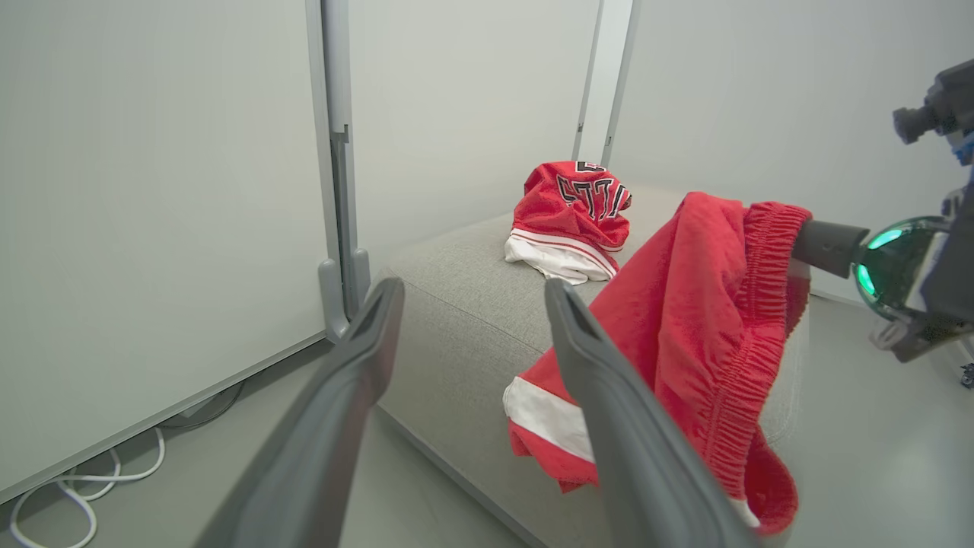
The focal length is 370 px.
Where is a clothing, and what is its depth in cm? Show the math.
Position in the image: (569, 230)
Edge pixels: (517, 205), (627, 236)
Size in the image = √((627 − 517)² + (236 − 205)²) = 114 px
Physical size ≈ 15.7 cm
Depth = focal length × physical size / size in the image = 370 × 15.7 / 114 = 51.0 cm
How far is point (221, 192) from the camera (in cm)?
56.1
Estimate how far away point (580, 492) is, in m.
0.357
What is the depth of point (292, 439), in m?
0.060
